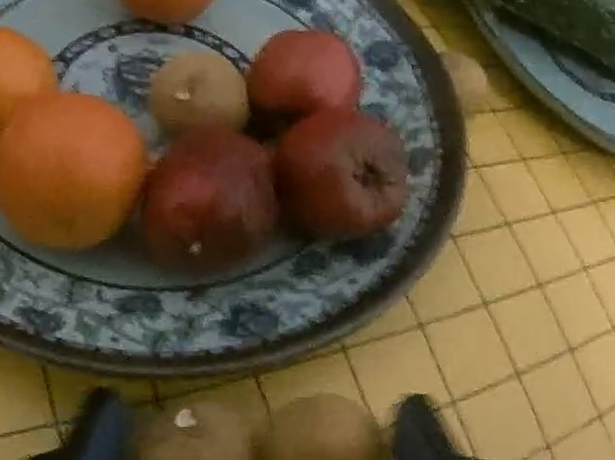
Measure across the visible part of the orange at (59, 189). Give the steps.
Physical size ≈ 3.4 cm
Edges: (41, 245), (91, 95)
Size in the image = √((91 - 41)² + (245 - 95)²) = 158 px
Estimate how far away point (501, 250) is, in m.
0.173
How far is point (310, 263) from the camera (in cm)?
14.5
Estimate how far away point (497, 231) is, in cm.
17.7
